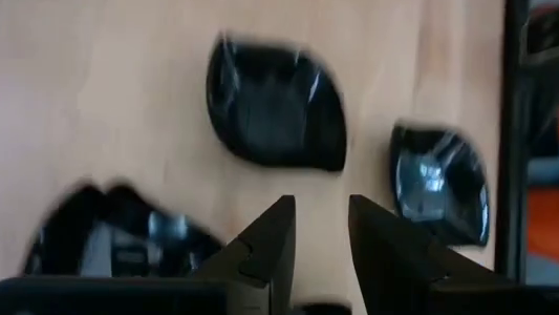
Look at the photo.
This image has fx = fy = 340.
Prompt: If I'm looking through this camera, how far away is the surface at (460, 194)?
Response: 25.4 centimetres

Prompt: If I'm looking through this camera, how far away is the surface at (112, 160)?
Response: 20.8 centimetres

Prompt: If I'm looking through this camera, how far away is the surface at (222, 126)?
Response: 20.9 centimetres

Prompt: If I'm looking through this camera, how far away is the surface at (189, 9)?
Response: 23.6 centimetres

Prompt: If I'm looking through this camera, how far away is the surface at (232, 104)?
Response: 21.0 centimetres

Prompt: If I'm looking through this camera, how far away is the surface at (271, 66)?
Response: 21.8 centimetres

